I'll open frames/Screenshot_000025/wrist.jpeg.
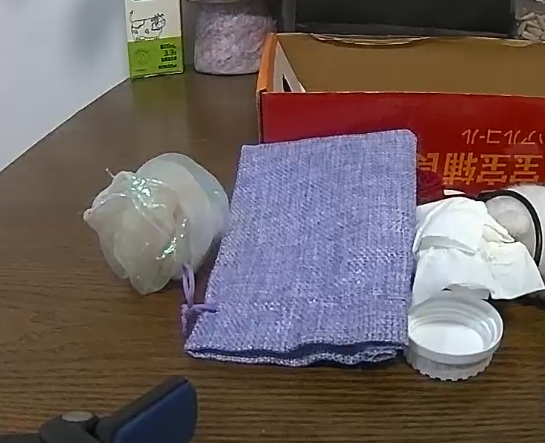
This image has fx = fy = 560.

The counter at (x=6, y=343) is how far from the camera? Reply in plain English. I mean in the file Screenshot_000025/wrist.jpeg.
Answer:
9.4 inches, roughly.
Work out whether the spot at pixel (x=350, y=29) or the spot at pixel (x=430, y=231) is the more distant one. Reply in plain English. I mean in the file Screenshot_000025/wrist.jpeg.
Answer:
That would be the spot at pixel (x=350, y=29).
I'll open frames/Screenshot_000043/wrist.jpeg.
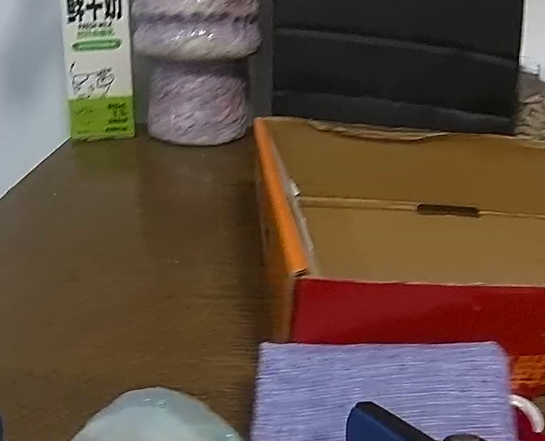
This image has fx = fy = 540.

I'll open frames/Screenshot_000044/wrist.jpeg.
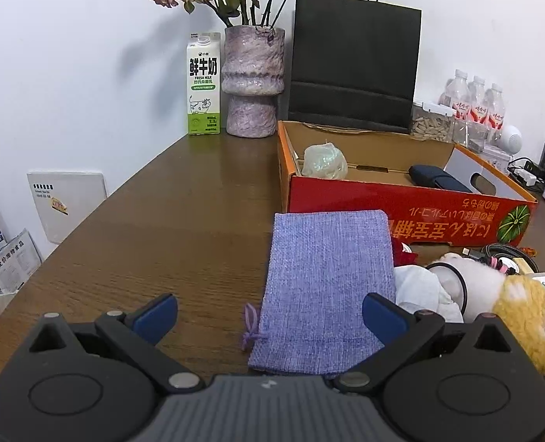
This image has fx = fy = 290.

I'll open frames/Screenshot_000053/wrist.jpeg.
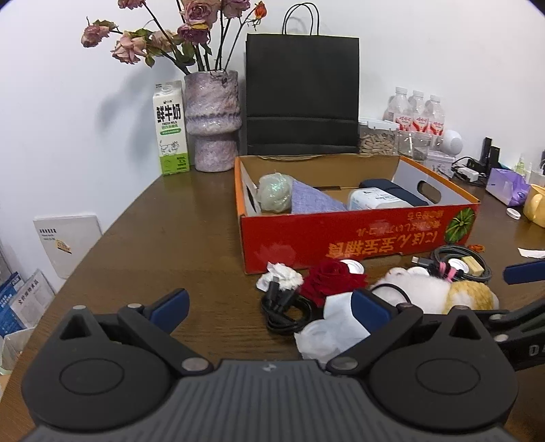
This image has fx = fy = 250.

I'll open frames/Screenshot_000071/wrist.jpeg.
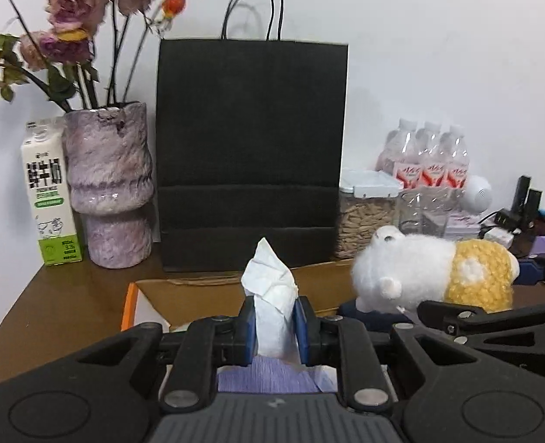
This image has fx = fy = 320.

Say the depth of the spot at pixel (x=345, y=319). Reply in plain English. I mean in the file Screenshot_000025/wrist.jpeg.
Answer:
Roughly 8.3 inches from the viewpoint.
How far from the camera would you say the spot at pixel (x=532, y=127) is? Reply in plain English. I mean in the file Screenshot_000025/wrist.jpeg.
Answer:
Its depth is about 12.1 inches.
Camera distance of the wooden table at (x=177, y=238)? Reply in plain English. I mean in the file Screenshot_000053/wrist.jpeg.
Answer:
The wooden table at (x=177, y=238) sits about 13.4 inches away.
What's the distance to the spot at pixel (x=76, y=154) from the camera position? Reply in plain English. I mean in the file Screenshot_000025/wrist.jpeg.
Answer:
That's 18.2 inches.
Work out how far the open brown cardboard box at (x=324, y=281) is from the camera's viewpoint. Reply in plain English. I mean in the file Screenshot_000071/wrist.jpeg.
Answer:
It's about 14.6 inches away.
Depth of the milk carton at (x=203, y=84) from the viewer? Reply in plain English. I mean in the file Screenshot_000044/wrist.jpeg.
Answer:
I'd estimate 22.3 inches.
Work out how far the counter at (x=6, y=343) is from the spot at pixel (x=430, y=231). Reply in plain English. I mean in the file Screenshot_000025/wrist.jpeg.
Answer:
~7.9 inches
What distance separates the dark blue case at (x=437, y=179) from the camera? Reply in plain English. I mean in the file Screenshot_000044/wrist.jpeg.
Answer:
I'd estimate 15.2 inches.
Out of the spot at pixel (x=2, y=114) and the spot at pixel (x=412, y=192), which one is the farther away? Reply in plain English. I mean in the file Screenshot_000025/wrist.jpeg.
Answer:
The spot at pixel (x=2, y=114) sits farther back.
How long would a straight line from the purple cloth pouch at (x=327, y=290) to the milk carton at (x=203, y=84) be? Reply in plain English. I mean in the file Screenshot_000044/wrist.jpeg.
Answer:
Somewhere around 21.1 inches.
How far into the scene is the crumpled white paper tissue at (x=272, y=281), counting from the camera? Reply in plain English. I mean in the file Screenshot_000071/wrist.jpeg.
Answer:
5.8 inches or so.
